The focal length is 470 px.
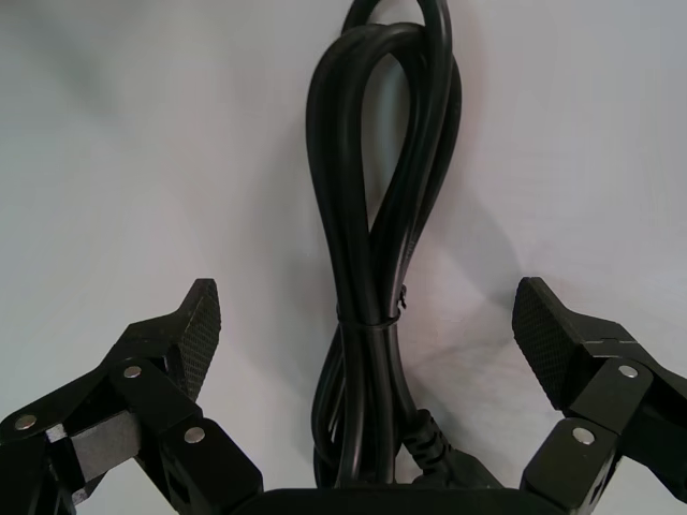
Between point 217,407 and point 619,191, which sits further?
point 217,407

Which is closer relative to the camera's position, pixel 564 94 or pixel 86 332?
pixel 564 94

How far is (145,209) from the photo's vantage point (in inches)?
7.69

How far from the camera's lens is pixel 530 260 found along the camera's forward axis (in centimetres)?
15.0

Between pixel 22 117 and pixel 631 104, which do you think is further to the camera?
pixel 22 117

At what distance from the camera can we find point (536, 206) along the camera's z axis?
144mm

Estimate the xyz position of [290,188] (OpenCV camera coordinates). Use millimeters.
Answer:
(-19, -25, 171)

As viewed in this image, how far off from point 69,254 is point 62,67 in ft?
0.27

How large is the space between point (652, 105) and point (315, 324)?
0.436 feet

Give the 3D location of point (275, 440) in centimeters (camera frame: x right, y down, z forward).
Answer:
(-3.2, 8.7, 21.9)

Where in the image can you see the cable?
(368, 204)

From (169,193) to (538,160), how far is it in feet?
0.45

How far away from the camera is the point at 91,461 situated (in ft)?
0.32

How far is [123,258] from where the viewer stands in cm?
20.8

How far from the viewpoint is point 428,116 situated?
126 mm

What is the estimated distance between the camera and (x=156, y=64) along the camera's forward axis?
17.2cm

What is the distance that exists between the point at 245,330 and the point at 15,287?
0.437 ft

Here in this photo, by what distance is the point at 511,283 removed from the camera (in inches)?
6.06
